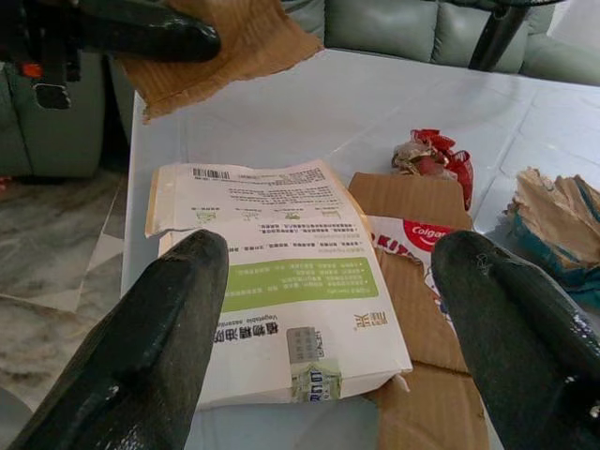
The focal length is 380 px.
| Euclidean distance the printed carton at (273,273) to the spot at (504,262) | 101 mm. |
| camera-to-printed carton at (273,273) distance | 162 mm. |
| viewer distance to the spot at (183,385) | 67 mm. |
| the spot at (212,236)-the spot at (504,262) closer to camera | The spot at (504,262). |
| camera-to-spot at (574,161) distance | 393 mm. |
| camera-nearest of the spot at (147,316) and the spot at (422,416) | The spot at (147,316). |
